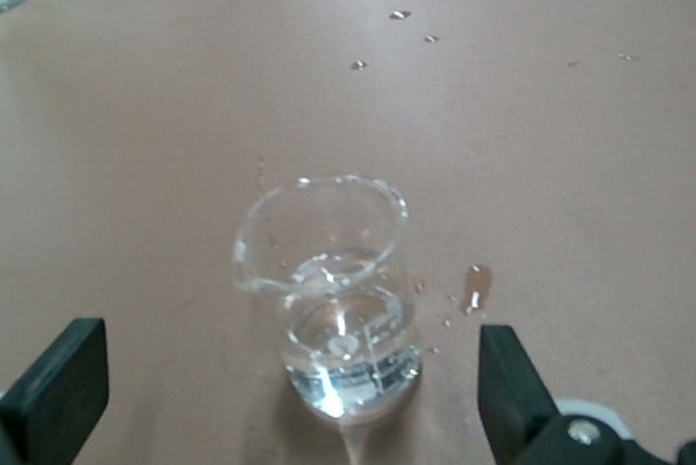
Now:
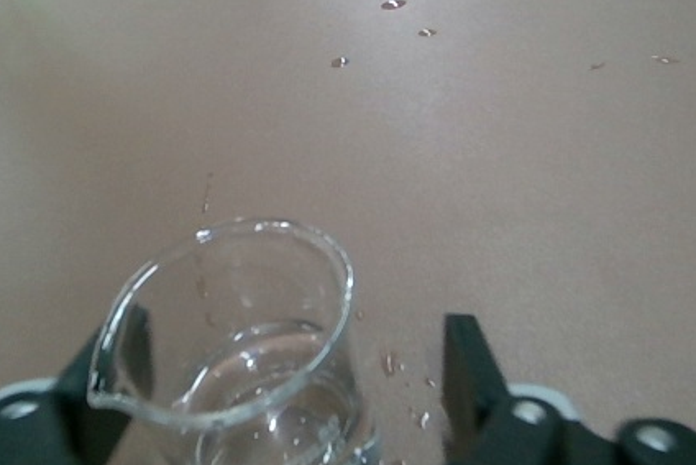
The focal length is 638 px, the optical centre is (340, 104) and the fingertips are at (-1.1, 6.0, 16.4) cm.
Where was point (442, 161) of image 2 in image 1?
[450, 141]
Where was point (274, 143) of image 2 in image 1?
[311, 132]
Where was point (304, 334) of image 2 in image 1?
[361, 260]
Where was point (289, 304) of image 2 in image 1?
[354, 235]
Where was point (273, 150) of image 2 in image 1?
[310, 138]
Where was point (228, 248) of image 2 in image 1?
[319, 194]
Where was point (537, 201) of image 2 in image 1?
[527, 169]
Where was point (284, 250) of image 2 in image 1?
[356, 196]
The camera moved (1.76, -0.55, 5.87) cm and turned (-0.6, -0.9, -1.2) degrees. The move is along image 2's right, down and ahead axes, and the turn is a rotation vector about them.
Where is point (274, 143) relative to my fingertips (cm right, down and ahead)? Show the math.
In image 1: (311, 132)
Lens distortion: small
Without the rotation = (311, 132) rotated by (0.6, 0.9, 1.2) degrees = (321, 125)
Parallax in x = 321 − 274 = 47 px
Pixels from centre = 321 − 340 = -19 px
Depth = (focal length × move right − pixels from centre × move ahead) ÷ parallax = (638 × 1.76 − (-19) × 5.87) ÷ 47 = (1122.88 − (-111.53)) ÷ 47 = 1234.41 ÷ 47 = 26.3 cm
Right of the camera = (x − centre x) × depth ÷ focal length = (274 − 340) × 26.3 ÷ 638 = -2.7 cm
Down from the camera = (y − centre y) × depth ÷ focal length = (143 − 104) × 26.3 ÷ 638 = 1.6 cm
From the fingertips = (right, down, depth) − fingertips = (-2.7, 1.6, 26.3) − (-1.1, 6.0, 16.4) = (-1.6, -4.4, 9.9) cm
Would closing now pinch that exact spot? no
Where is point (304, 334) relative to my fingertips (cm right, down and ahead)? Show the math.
In image 1: (361, 260)
Lens distortion: small
Without the rotation = (361, 260) rotated by (0.6, 0.9, 1.2) degrees = (368, 254)
Parallax in y = 254 − 334 = -80 px
Pixels from centre = 254 − 104 = 150 px
Depth = (focal length × move down − pixels from centre × move ahead) ÷ parallax = (638 × (-0.55) − 150 × 5.87) ÷ (-80) = (-350.9 − 880.5) ÷ (-80) = -1231.4 ÷ (-80) = 15.4 cm
Right of the camera = (x − centre x) × depth ÷ focal length = (304 − 340) × 15.4 ÷ 638 = -0.9 cm
Down from the camera = (y − centre y) × depth ÷ focal length = (334 − 104) × 15.4 ÷ 638 = 5.6 cm
From the fingertips = (right, down, depth) − fingertips = (-0.9, 5.6, 15.4) − (-1.1, 6.0, 16.4) = (0.2, -0.4, -1.0) cm
Would closing now pinch that exact spot? yes
